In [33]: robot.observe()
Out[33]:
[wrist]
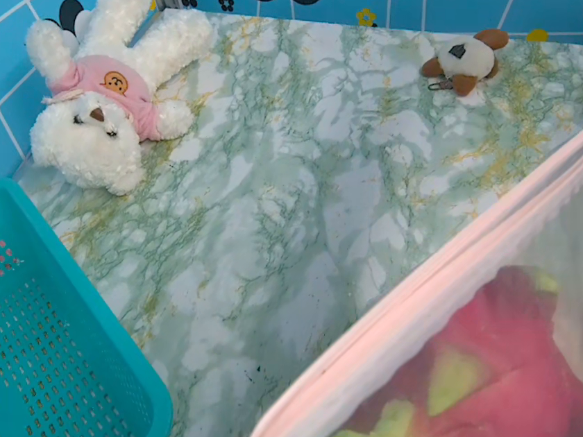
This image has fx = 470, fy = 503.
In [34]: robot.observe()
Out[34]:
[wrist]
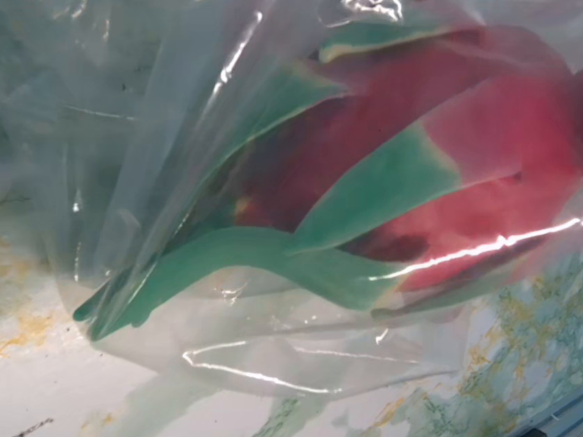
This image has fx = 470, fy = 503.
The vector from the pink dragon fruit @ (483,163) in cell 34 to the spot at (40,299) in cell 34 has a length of 5.3 inches.
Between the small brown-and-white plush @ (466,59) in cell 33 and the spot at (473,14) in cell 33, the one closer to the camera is the small brown-and-white plush @ (466,59) in cell 33.
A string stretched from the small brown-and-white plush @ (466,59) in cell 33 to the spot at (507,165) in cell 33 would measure 6.0 inches.
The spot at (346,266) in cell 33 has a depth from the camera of 19.9 inches.
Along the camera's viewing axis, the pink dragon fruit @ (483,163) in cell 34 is 5.1 inches out.
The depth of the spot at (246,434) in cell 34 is 8.3 inches.
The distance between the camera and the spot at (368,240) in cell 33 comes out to 20.6 inches.
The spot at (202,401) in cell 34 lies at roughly 7.5 inches from the camera.
